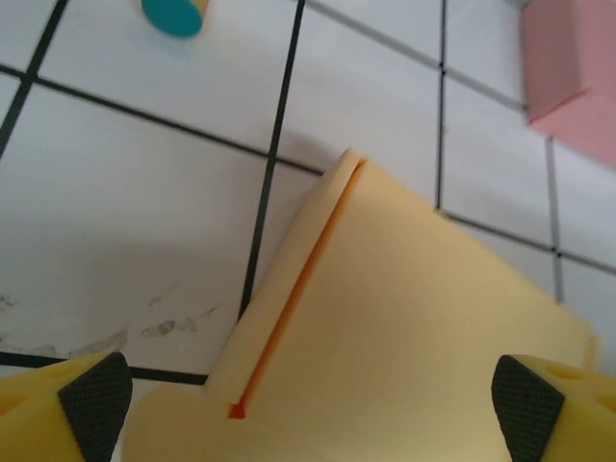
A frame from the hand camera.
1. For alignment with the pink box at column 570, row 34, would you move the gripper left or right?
Right!
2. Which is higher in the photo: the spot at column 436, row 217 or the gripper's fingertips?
The spot at column 436, row 217 is higher in the photo.
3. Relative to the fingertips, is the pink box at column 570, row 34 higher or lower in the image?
In the image, the pink box at column 570, row 34 appears higher than the fingertips.
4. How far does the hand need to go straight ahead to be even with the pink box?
21.3 centimeters in the pointing direction.
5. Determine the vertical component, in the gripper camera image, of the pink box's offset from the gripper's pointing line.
Target offset 7.9 centimeters up.
